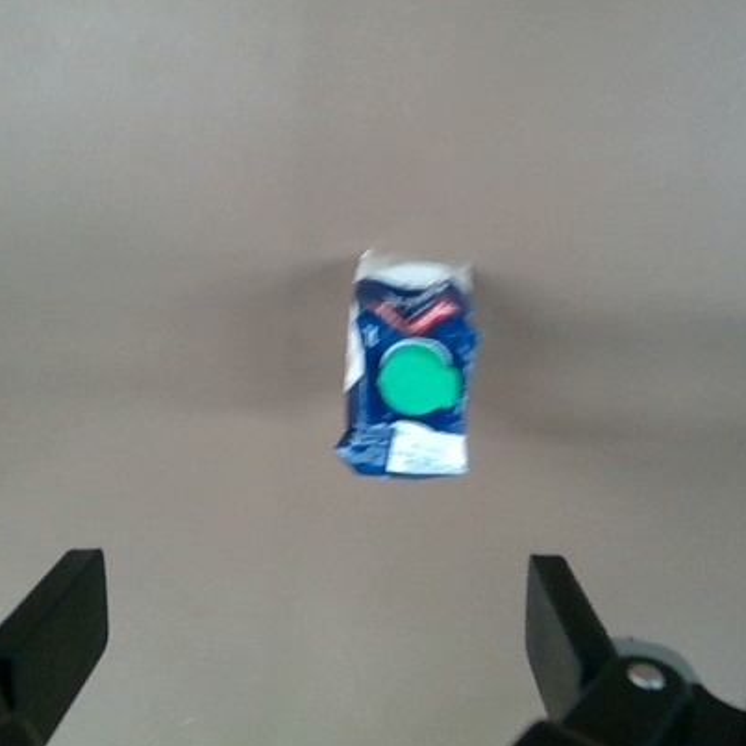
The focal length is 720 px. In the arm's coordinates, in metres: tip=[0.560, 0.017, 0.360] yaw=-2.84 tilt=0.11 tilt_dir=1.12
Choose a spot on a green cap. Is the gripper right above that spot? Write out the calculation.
Green cap: at (417, 382)
Going straight down, the gripper lands at: (372, 368)
Error right in the picture ~ 0.020 m
Error up in the picture ~ -0.004 m
Picture right, in the arm's axes = (cos(yaw), sin(yaw)) = (cos(-2.84), sin(-2.84)) = (-0.955, -0.297)
Picture up, in the arm's axes = (-sin(yaw), cos(yaw)) = (0.297, -0.955)
Move = error right * picture right + error up * picture up = 0.020 * (-0.955, -0.297) + (-0.004) * (0.297, -0.955) = (-0.020, -0.002) m
New position = tip + move = (0.560, 0.017) + (-0.020, -0.002) = (0.540, 0.015) m
Length of the move = sqrt((-0.020)**2 + (-0.002)**2) = 0.02010 m
Lined up (within 0.02 m)? 0.02010 >= 0.02, so no
